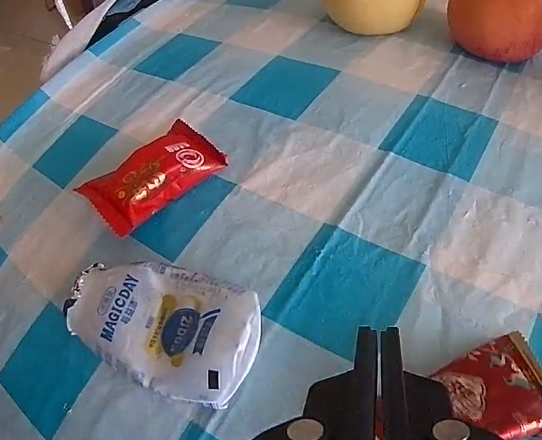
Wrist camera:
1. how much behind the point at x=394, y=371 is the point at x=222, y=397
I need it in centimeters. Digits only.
7.5
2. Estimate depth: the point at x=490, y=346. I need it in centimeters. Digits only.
15.3
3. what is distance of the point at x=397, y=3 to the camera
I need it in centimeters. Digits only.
27.7
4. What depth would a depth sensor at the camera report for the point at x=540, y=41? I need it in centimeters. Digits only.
24.5
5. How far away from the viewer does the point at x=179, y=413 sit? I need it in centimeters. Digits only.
17.9
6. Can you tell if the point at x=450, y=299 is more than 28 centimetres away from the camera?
No
